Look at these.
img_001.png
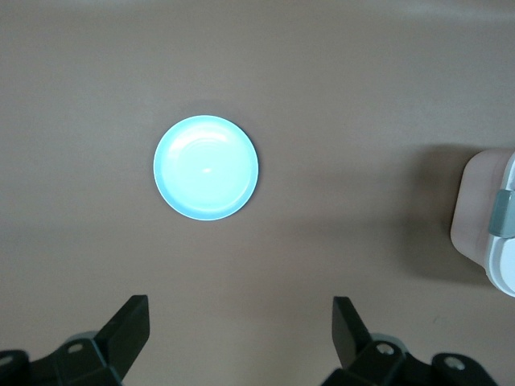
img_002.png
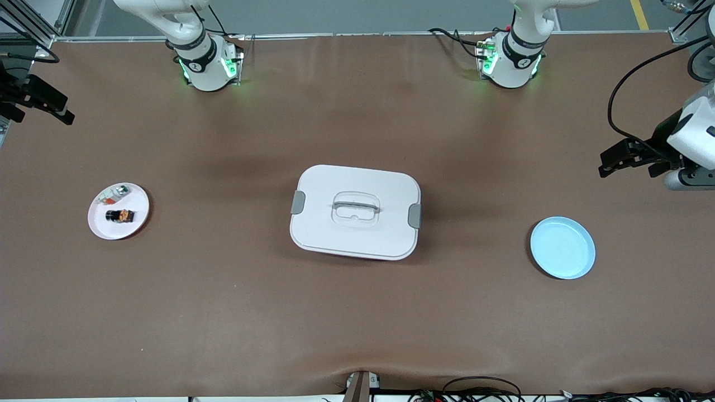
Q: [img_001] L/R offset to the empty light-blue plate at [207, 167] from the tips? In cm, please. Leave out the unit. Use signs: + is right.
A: -8.6
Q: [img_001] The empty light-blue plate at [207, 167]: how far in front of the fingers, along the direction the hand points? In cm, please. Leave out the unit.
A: 41.0
